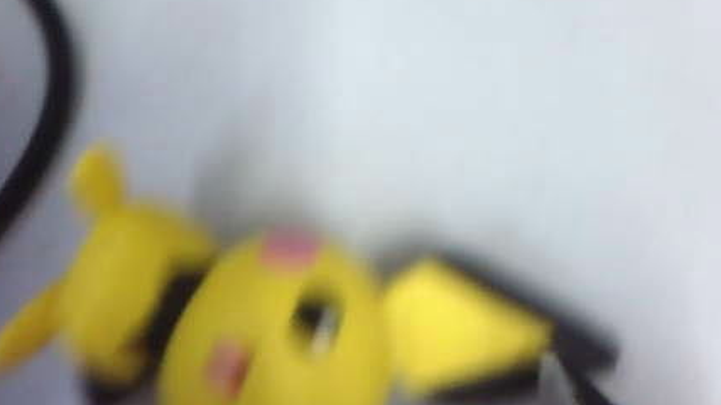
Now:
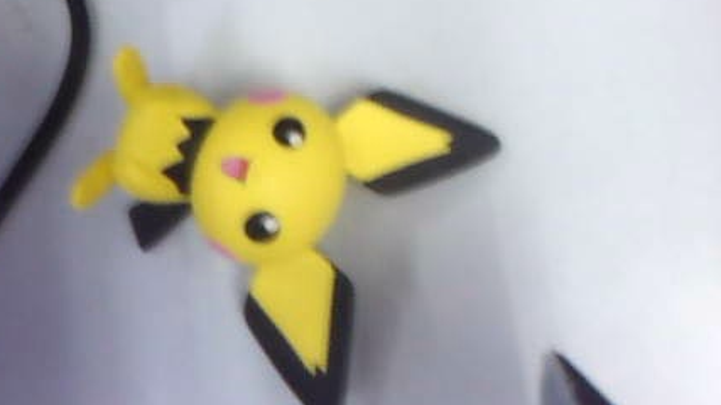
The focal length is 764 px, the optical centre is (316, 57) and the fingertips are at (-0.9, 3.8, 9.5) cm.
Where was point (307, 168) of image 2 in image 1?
[333, 374]
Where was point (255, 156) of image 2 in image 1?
[259, 347]
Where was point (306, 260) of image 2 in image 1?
out of view
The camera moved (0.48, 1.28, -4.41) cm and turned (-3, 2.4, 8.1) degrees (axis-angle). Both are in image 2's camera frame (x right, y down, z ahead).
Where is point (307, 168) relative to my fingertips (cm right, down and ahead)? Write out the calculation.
Match in image 1: (333, 374)
Lens distortion: small
Corrected for the turn = (333, 374) rotated by (3, -2.4, -8.1) degrees = (342, 325)
Disparity in y = 325 − 168 = 157 px
Pixels from centre = 325 − 57 = 268 px
Depth = (focal length × move down − pixels from centre × move ahead) / disparity = (764 × 1.28 − 268 × (-4.41)) / 157 = (977.92 − (-1181.88)) / 157 = 2159.8 / 157 = 13.8 cm
Right of the camera = (x − centre x) × depth / focal length = (307 − 316) × 13.8 / 764 = -0.2 cm
Down from the camera = (y − centre y) × depth / focal length = (168 − 57) × 13.8 / 764 = 2.0 cm
From the fingertips = (right, down, depth) − fingertips = (-0.2, 2.0, 13.8) − (-0.9, 3.8, 9.5) = (0.7, -1.8, 4.3) cm
Between the fingers? no
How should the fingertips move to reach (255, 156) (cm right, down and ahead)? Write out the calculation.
Match in image 1: (259, 347)
Lens distortion: small
Corrected for the turn = (259, 347) rotated by (3, -2.4, -8.1) degrees = (266, 310)
Disparity in y = 310 − 156 = 154 px
Pixels from centre = 310 − 57 = 253 px
Depth = (focal length × move down − pixels from centre × move ahead) / disparity = (764 × 1.28 − 253 × (-4.41)) / 154 = (977.92 − (-1115.73)) / 154 = 2093.65 / 154 = 13.6 cm
Right of the camera = (x − centre x) × depth / focal length = (255 − 316) × 13.6 / 764 = -1.1 cm
Down from the camera = (y − centre y) × depth / focal length = (156 − 57) × 13.6 / 764 = 1.8 cm
From the fingertips = (right, down, depth) − fingertips = (-1.1, 1.8, 13.6) − (-0.9, 3.8, 9.5) = (-0.2, -2.0, 4.1) cm
Between the fingers? no
